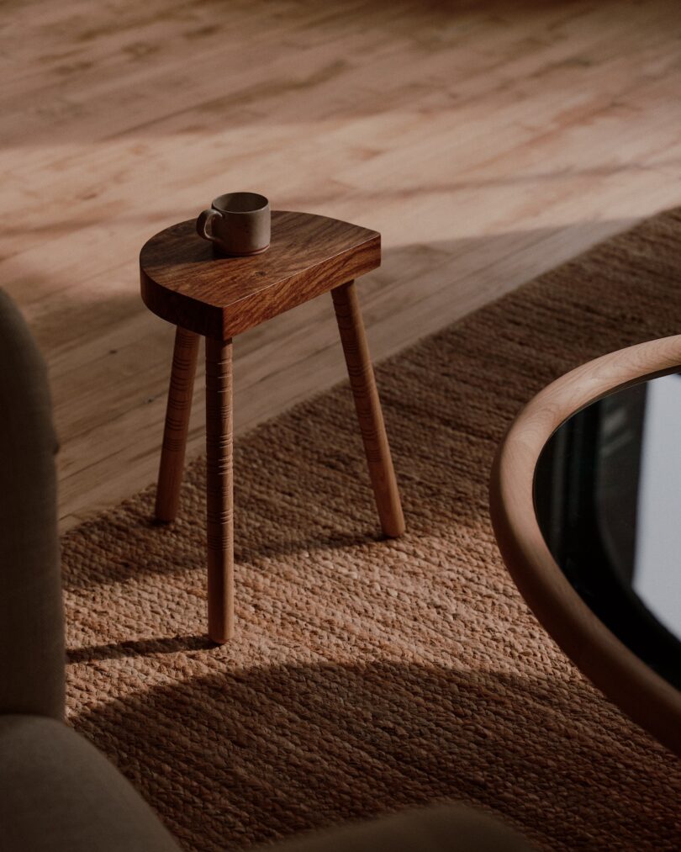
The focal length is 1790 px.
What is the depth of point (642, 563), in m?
1.908
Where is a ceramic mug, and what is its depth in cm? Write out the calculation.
Position in the image: (236, 223)
Endpoints: (197, 223), (270, 223)
Size in pixels = 270 - 197 = 73 px
Real size ≈ 9.3 cm
Distance from the camera = focal length × real size / size in pixels = 1790 × 9.3 / 73 = 228.0 cm
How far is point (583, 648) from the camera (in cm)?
172.6
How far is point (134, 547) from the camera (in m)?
2.624
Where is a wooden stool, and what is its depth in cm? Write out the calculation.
Position in the image: (239, 310)
Endpoints: (224, 641), (276, 211)
Size in pixels = √((276 - 224)² + (641 - 211)²) = 433 px
Real size ≈ 56.1 cm
Distance from the camera = focal length × real size / size in pixels = 1790 × 56.1 / 433 = 231.9 cm
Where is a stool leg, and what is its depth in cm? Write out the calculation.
Position in the image: (219, 488)
Endpoints: (216, 340), (221, 642)
Size in pixels = √((221 - 216)² + (642 - 340)²) = 302 px
Real size ≈ 39.1 cm
Distance from the camera = focal length × real size / size in pixels = 1790 × 39.1 / 302 = 231.8 cm
